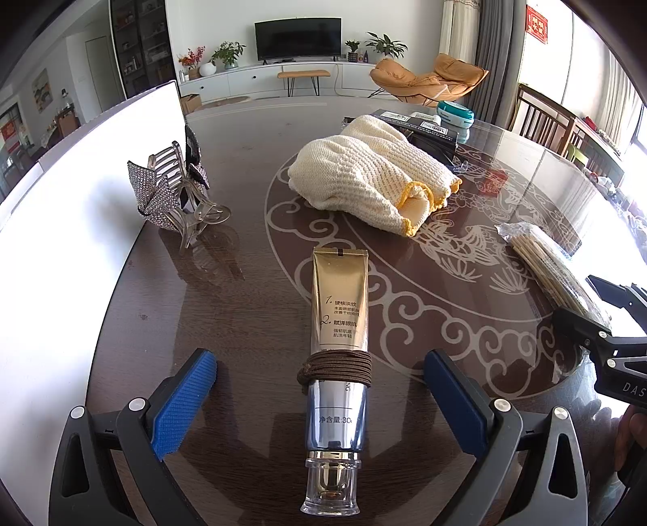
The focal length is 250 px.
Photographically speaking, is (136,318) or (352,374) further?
(136,318)

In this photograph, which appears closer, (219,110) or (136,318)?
(136,318)

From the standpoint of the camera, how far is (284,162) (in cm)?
21.6

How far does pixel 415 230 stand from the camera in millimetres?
143

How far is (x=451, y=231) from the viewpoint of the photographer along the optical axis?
0.521 feet

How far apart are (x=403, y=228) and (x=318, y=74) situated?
2446 mm

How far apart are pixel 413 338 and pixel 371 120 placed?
0.164 meters

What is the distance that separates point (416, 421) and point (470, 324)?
60 millimetres

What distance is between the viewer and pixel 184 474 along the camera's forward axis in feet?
0.240

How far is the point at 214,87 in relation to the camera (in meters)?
1.904

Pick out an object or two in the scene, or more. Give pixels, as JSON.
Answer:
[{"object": "white container", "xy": [60, 194]}]

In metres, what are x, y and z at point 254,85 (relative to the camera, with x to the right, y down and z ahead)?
(-0.668, -2.011, 1.947)

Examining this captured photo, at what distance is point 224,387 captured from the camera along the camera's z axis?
100mm

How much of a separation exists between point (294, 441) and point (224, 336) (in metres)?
0.060

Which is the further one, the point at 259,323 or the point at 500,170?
the point at 500,170

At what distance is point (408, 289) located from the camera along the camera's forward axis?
0.427ft

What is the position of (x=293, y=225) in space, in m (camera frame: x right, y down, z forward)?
(-0.016, -0.035, 0.161)

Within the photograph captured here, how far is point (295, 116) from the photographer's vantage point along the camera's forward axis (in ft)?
1.014
